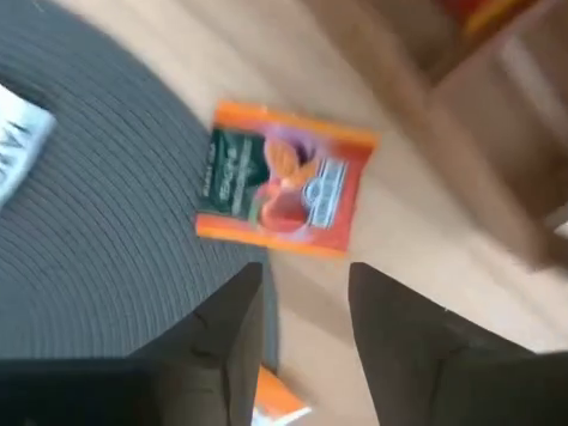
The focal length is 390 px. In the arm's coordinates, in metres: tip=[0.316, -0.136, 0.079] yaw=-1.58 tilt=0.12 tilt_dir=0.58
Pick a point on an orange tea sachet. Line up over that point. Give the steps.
Orange tea sachet: at (289, 158)
Where the gripper would land: (306, 206)
Error right in the picture ≈ -0.009 m
Error up in the picture ≈ 0.024 m
Picture right, in the arm's axes = (cos(yaw), sin(yaw)) = (cos(-1.58), sin(-1.58)) = (-0.009, -1.000)
Picture up, in the arm's axes = (-sin(yaw), cos(yaw)) = (1.000, -0.009)
Move = error right × picture right + error up × picture up = -0.009 × (-0.009, -1.000) + 0.024 × (1.000, -0.009) = (0.024, 0.009) m
Target = tip + move = (0.316, -0.136) + (0.024, 0.009) = (0.340, -0.127) m
Distance to move = √(0.024² + 0.009²) = 0.026 m
Lined up already (within 0.02 m)? 0.026 ≥ 0.02, so no
